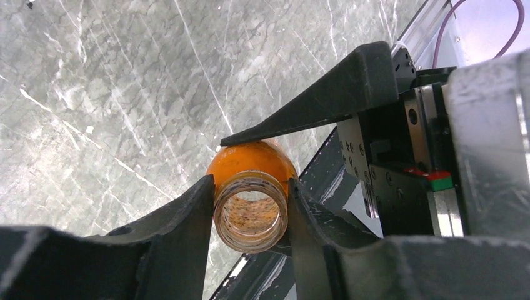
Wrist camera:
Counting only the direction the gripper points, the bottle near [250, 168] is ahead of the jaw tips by 0.9 centimetres.
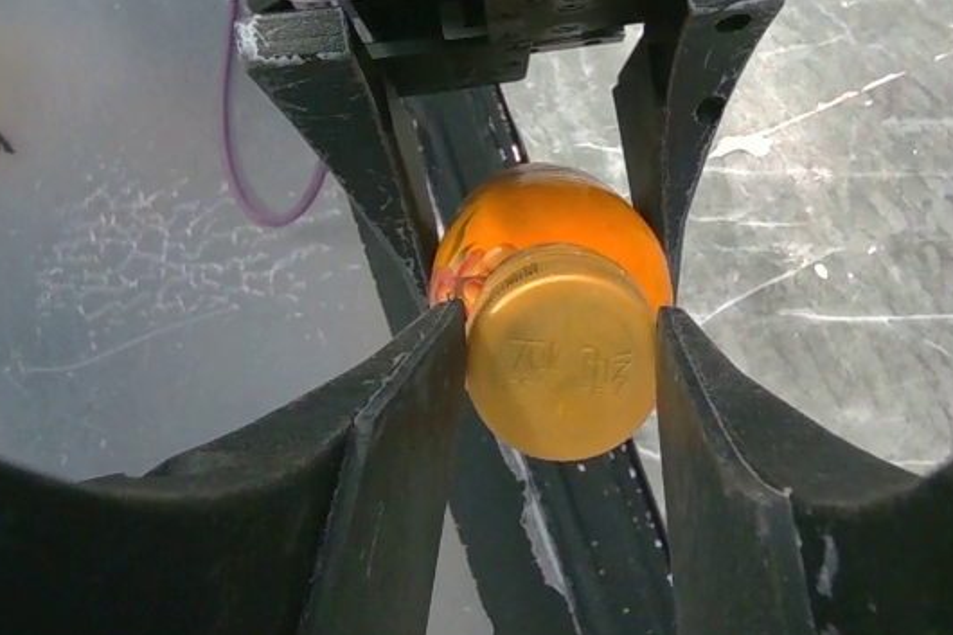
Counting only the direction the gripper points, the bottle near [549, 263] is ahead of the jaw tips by 1.2 centimetres.
